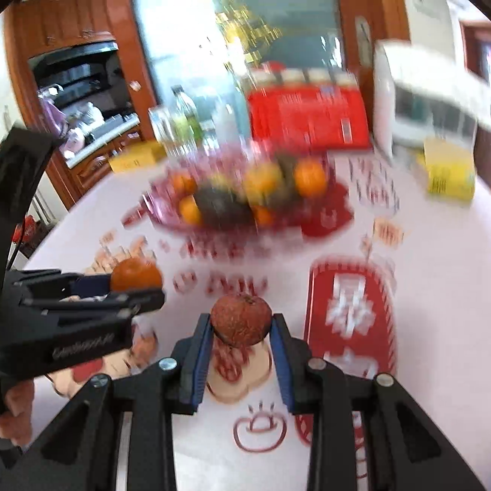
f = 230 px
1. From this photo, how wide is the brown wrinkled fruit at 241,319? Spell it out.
Thirty-one millimetres
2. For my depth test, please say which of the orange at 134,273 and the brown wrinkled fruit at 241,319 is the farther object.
The orange
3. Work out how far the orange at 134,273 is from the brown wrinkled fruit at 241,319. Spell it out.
Ninety-nine millimetres
